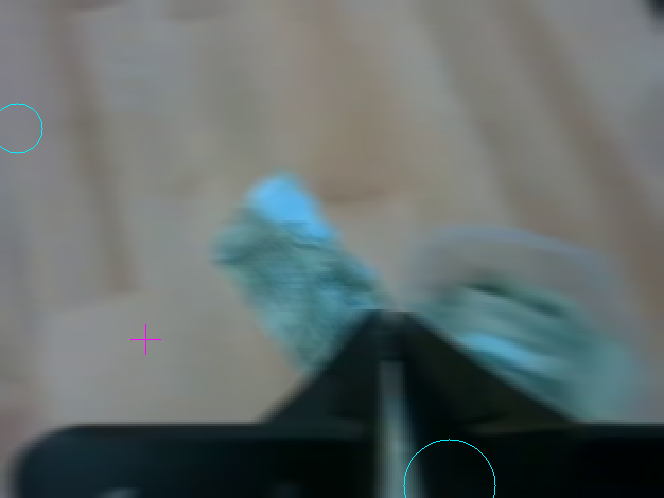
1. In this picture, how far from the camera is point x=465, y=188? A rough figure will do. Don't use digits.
Twenty-two centimetres.
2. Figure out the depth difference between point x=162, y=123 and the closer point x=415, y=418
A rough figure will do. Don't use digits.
Fourteen centimetres.
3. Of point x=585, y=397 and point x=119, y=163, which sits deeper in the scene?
Point x=119, y=163.
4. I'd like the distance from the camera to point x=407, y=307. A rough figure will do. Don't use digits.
Twenty centimetres.
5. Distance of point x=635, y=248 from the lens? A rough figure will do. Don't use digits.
Twenty-two centimetres.
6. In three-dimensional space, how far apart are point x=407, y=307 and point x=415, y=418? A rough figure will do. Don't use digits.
Twelve centimetres.
